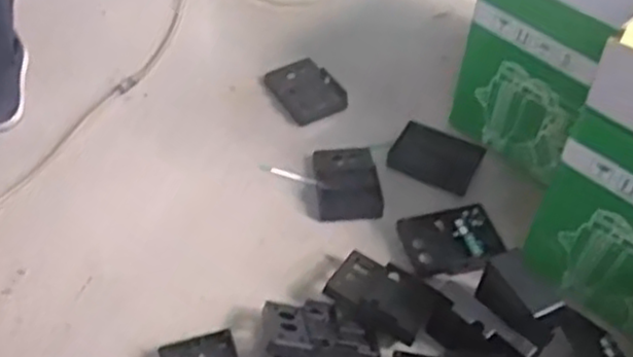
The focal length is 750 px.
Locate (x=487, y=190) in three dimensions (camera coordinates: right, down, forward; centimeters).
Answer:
(24.4, 1.8, 106.8)

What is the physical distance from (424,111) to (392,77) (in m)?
0.085

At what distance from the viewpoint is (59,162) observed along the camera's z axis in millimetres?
1055

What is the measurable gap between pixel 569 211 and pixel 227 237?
432 mm

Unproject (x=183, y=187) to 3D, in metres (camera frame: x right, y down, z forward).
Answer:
(-0.187, 0.013, 1.050)

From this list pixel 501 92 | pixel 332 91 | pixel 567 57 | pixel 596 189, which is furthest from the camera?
pixel 332 91

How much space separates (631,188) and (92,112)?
0.755 meters

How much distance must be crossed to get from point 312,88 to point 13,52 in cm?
43.2

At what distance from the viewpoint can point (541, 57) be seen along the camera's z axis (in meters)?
0.933

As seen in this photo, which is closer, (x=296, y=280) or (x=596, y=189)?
(x=596, y=189)

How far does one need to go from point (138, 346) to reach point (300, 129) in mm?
416

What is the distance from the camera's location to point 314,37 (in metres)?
1.268

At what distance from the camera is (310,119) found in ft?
3.756

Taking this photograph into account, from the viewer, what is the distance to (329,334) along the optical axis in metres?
0.841

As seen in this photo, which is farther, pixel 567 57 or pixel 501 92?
pixel 501 92

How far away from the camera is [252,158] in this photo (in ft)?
3.593

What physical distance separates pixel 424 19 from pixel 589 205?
554 mm

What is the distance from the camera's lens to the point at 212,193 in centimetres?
104.6

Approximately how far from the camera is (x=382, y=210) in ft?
3.296

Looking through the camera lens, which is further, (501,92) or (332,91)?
(332,91)

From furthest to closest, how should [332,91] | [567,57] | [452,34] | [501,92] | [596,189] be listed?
[452,34] → [332,91] → [501,92] → [567,57] → [596,189]

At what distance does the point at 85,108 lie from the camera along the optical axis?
111.7 centimetres

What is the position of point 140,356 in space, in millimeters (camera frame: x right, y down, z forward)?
(-207, 209, 877)
